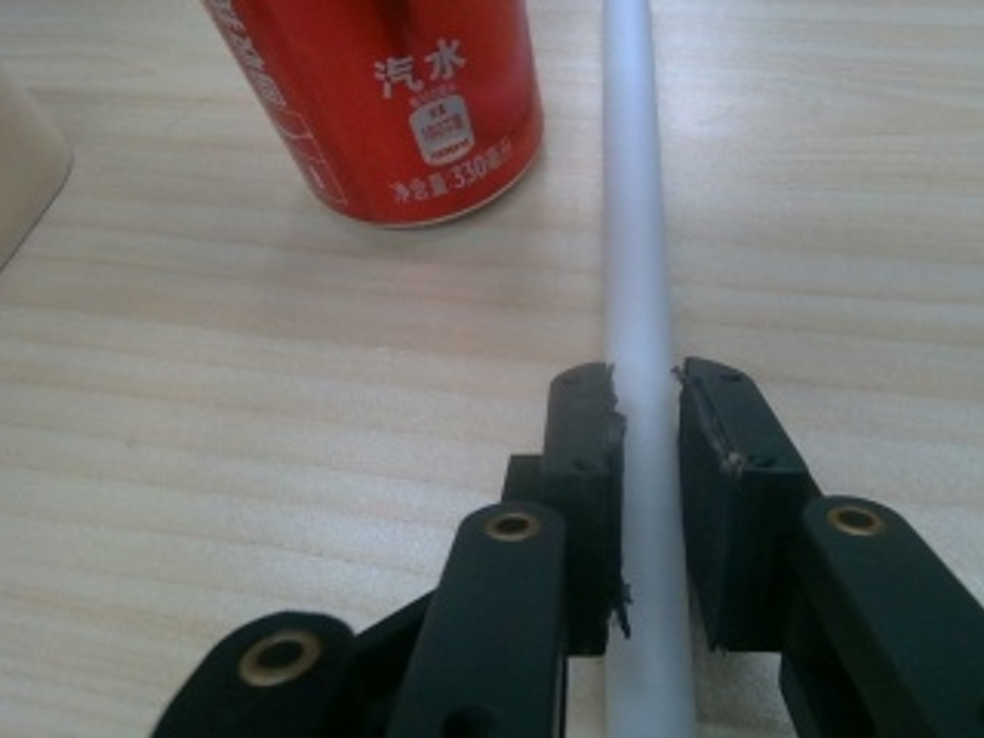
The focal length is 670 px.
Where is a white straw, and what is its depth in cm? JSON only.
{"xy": [650, 665], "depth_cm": 7.9}
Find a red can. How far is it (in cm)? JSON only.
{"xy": [392, 81], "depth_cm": 11.2}
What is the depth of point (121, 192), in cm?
16.3
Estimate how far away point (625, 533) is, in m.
0.088
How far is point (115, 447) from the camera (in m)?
0.126
